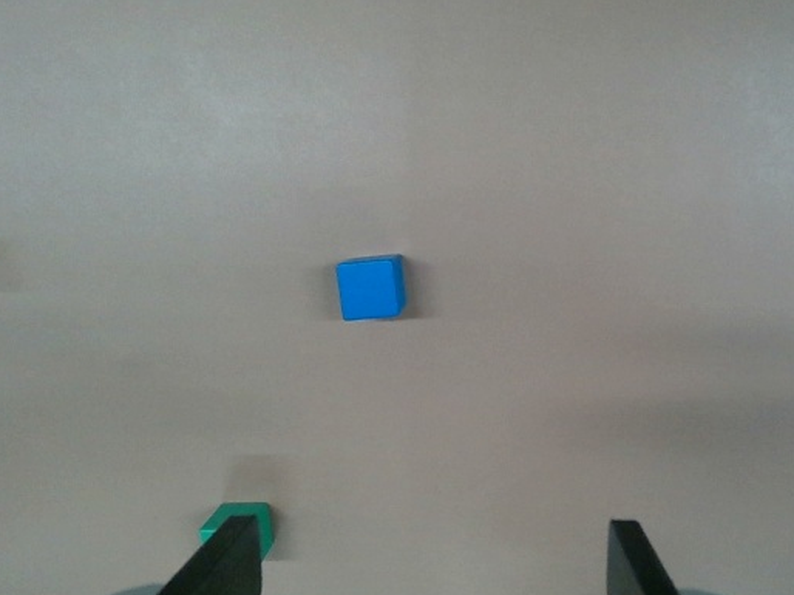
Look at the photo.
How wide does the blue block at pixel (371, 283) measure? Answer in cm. 6
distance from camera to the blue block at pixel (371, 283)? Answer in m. 0.51
